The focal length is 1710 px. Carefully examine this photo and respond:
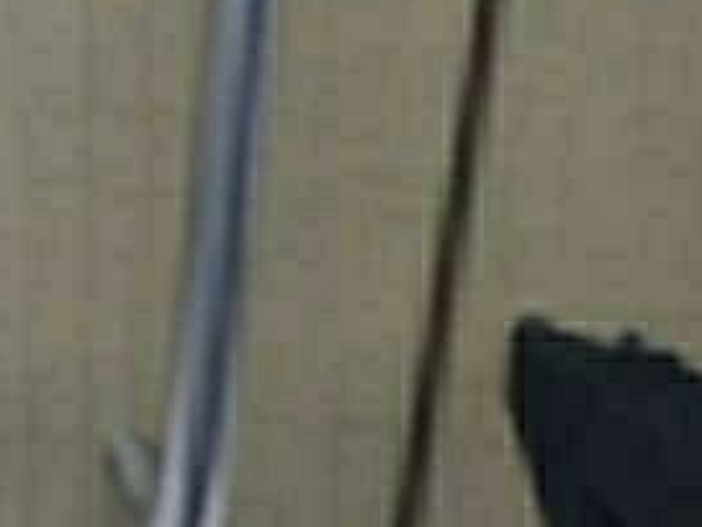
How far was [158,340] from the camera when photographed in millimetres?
200

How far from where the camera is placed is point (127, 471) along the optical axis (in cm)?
18.9

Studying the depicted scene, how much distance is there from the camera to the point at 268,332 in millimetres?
202

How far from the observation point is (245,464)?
203mm

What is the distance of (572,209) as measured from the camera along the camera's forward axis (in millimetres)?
209

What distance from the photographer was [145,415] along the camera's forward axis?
19.9 cm

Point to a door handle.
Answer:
[232,104]

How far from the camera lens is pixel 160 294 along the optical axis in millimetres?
200

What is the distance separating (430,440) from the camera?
212 mm
